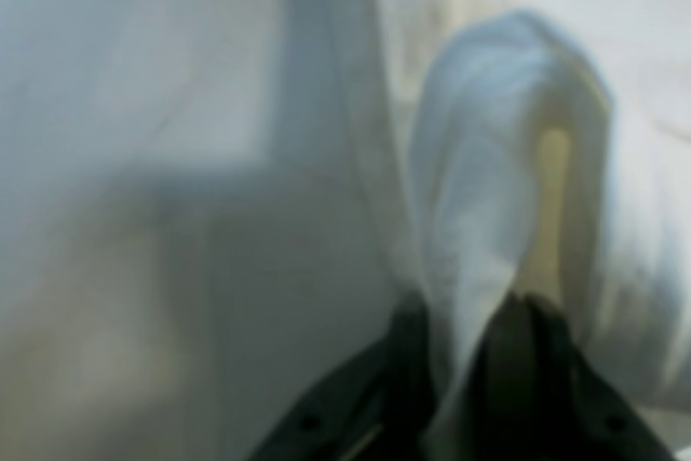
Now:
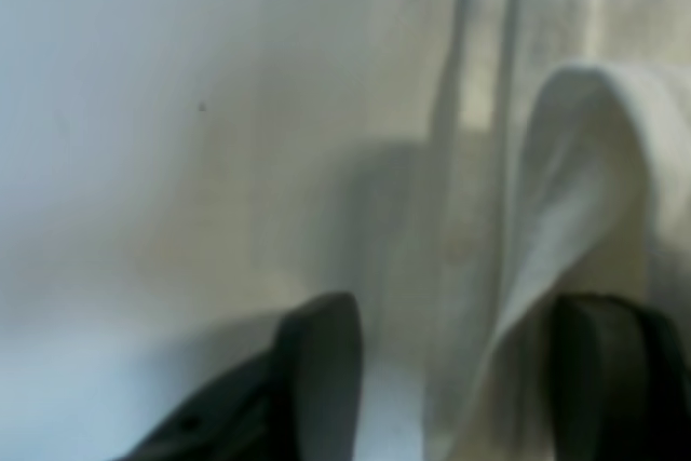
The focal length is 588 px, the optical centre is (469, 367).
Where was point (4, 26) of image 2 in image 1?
out of view
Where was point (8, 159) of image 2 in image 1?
out of view
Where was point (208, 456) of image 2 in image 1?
on the gripper
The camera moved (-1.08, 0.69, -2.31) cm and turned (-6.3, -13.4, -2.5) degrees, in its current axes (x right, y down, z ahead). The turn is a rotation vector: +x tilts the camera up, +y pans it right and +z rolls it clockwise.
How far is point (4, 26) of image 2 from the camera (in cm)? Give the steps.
Match in image 1: out of view, so can't triangulate
Depth: about 11.8 cm
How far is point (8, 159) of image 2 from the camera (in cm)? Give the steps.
Match in image 1: out of view, so can't triangulate
Depth: about 12.1 cm
